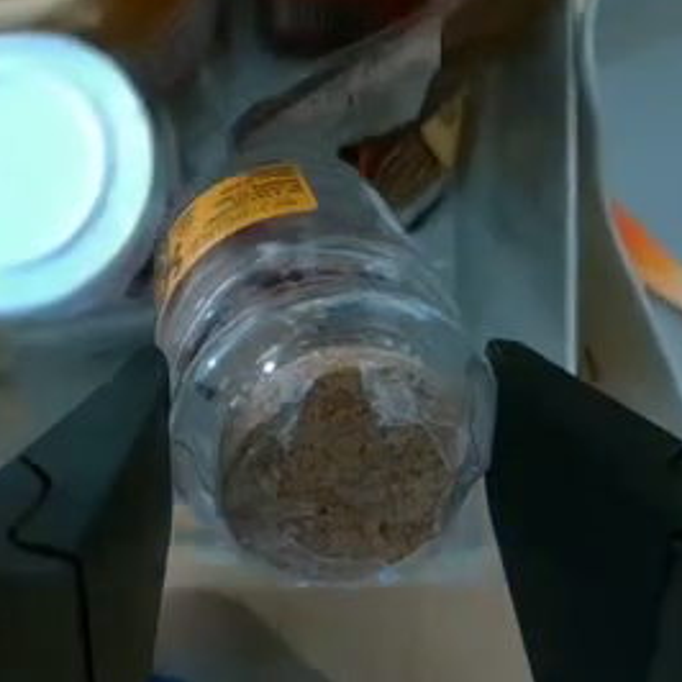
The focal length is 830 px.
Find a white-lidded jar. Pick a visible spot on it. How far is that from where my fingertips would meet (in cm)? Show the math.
Where the fingertips would meet: pixel (320, 381), depth ~ 11.0 cm
White-lidded jar: pixel (21, 180), depth ~ 13.4 cm
Ahead = object depth - fingertip depth = 13.4 - 11.0 = 2.4 cm
Right of the fingertips ~ -4.6 cm
Down from the fingertips ~ -2.8 cm
Straight-line distance = sqrt(ahead**2 + right**2 + down**2) = sqrt(2.4**2 + (-4.6)**2 + (-2.8)**2) = 5.9 cm
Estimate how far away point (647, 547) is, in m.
0.065
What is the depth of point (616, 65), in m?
0.231
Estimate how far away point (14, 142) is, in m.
0.135
